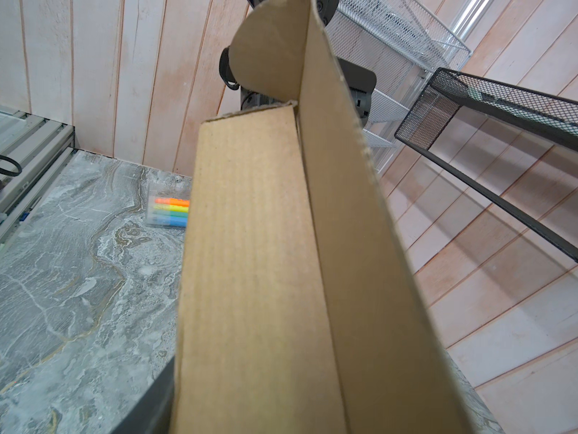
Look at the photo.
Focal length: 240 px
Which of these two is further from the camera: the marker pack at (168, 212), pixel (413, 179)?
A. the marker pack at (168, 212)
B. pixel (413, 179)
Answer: B. pixel (413, 179)
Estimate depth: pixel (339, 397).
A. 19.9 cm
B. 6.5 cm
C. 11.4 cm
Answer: B. 6.5 cm
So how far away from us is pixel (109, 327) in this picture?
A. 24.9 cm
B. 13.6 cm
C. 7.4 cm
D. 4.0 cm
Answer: A. 24.9 cm
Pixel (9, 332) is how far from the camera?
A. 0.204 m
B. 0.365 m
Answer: A. 0.204 m
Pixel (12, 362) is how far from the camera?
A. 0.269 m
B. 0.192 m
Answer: B. 0.192 m
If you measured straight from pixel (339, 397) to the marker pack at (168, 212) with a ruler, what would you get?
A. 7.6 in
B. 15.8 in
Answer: B. 15.8 in
